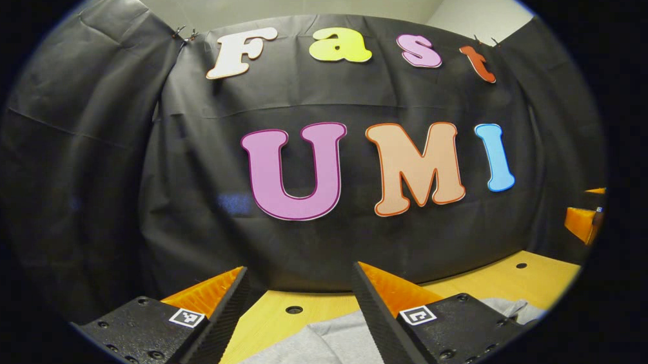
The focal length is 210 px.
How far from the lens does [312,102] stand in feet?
2.154

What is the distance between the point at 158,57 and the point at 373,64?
949 millimetres

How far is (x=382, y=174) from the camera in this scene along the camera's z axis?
24.75 inches

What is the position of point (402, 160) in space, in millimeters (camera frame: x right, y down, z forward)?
(252, -77, 626)

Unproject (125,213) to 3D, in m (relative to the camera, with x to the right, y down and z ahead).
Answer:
(-0.657, 0.134, 0.443)

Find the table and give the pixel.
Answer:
(532, 275)

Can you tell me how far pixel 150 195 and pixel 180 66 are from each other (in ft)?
2.341

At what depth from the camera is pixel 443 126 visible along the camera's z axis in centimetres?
62.7

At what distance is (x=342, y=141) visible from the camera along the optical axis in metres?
0.644

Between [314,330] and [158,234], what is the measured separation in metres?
0.629

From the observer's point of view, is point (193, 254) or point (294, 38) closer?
point (193, 254)

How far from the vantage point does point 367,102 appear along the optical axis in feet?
2.156

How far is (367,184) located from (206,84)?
778mm

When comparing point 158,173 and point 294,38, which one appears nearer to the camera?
point 158,173

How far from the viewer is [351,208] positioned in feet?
2.072

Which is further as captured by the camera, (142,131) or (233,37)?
(233,37)

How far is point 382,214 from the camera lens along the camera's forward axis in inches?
24.45

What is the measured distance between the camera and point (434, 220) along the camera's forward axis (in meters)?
0.604
